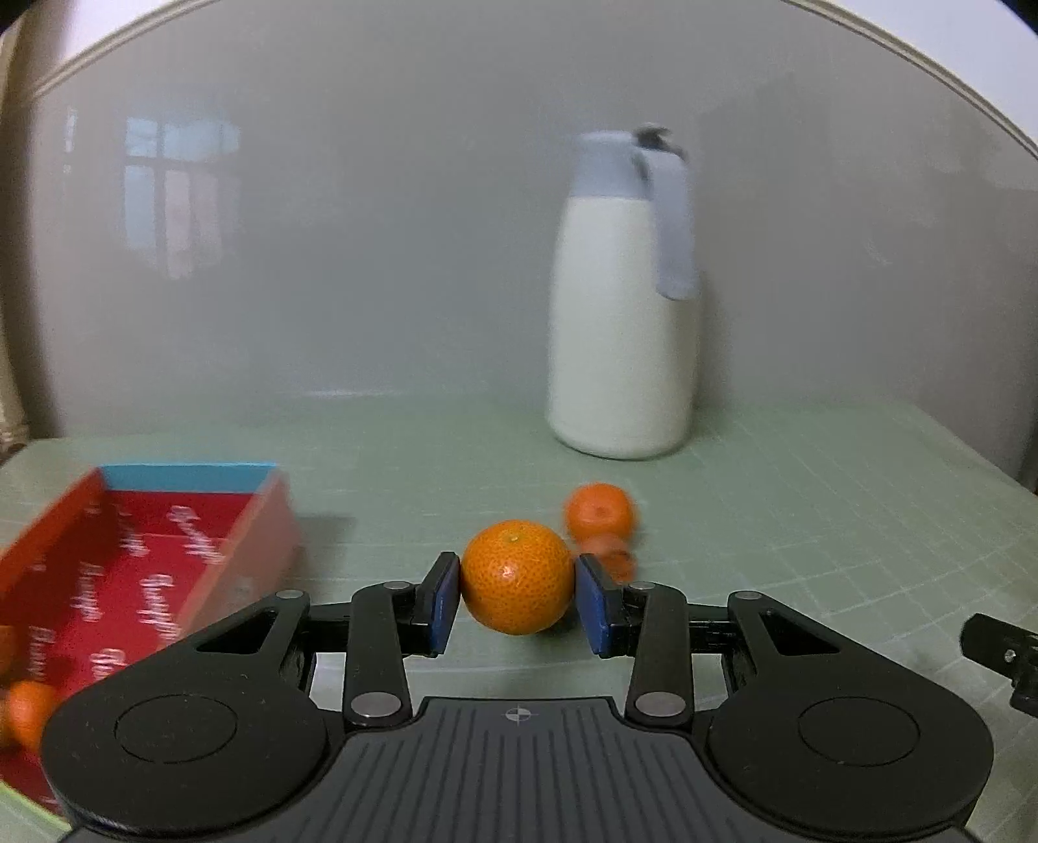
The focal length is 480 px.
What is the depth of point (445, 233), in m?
0.411
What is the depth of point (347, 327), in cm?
44.2
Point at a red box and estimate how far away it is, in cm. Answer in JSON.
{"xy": [138, 557], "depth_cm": 24.2}
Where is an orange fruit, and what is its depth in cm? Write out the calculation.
Location: (517, 569)
Edges: (517, 520), (517, 634)
Size in the image = 634 - 520 = 114 px
True size ≈ 3.4 cm
Distance = focal length × true size / size in the image = 480 × 3.4 / 114 = 14.3 cm
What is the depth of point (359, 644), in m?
0.077
